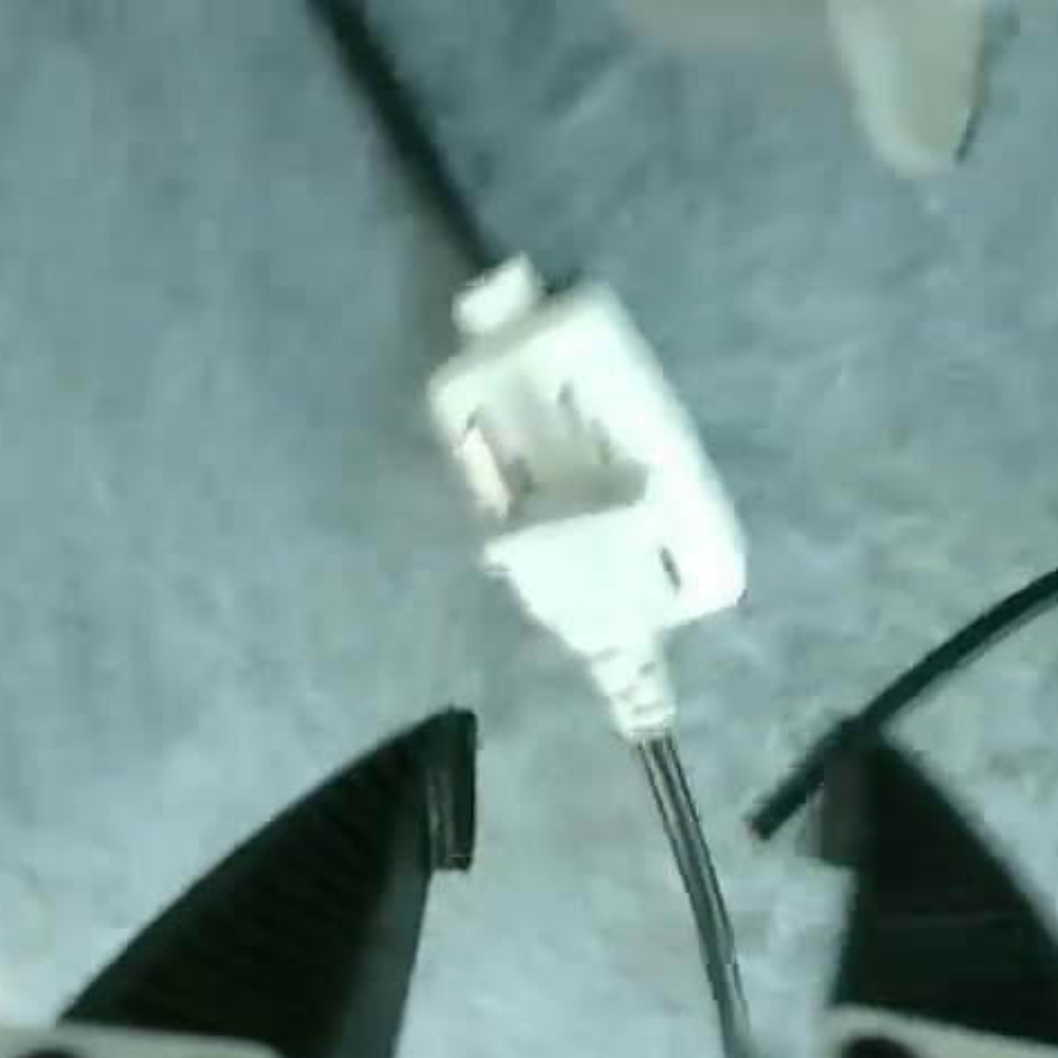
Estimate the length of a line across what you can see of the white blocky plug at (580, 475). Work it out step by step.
Actual size: about 5.7 cm
Edges: (471, 283), (669, 633)
Size in pixels = sqrt((669 - 471)^2 + (633 - 283)^2) = 402 px
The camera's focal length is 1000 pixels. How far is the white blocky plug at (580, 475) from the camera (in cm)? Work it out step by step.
Distance from the camera = focal length * actual size / size in pixels = 1000 * 5.7 / 402 = 14.2 cm
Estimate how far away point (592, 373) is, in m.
0.137
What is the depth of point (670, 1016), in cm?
21.8
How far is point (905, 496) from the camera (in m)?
0.153
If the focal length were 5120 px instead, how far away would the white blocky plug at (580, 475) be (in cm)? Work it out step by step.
Distance from the camera = focal length * actual size / size in pixels = 5120 * 5.7 / 402 = 72.6 cm
